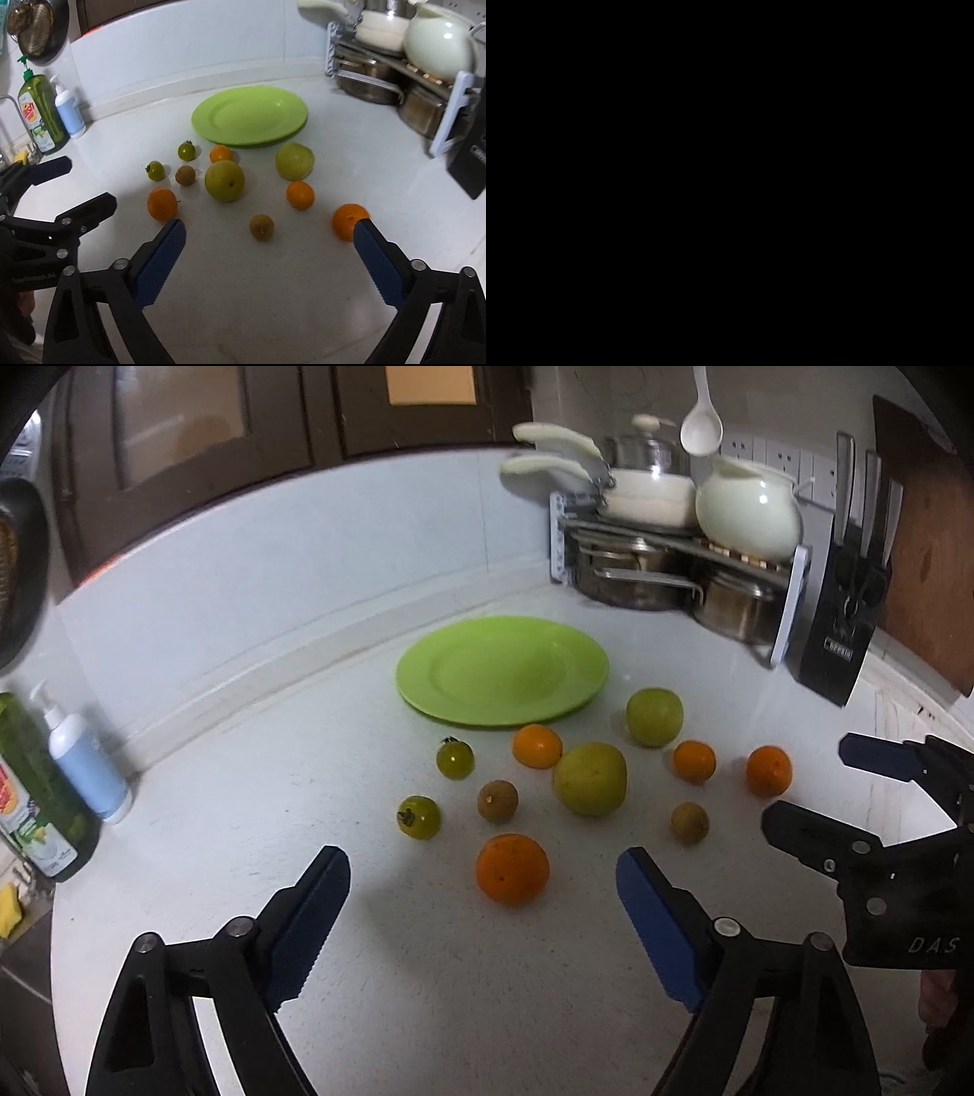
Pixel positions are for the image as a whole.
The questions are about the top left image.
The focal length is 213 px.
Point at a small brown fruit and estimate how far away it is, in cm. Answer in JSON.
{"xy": [261, 227], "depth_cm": 20.4}
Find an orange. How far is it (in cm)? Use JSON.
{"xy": [349, 222], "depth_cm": 19.3}
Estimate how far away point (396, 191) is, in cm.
25.6
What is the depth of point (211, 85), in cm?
51.5
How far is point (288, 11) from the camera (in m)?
0.452
